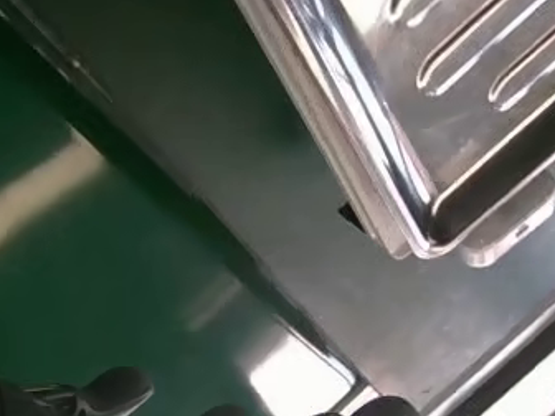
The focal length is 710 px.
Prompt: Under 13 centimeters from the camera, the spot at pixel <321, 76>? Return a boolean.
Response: false

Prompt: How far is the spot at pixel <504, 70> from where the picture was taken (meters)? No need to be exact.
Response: 0.31 meters

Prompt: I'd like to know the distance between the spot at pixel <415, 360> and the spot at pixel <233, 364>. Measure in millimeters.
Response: 158 millimeters

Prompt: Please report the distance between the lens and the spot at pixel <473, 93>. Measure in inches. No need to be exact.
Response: 12 inches

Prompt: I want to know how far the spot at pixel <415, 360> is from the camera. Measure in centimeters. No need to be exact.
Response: 59 centimeters

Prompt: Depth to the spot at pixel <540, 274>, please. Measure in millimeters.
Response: 641 millimeters

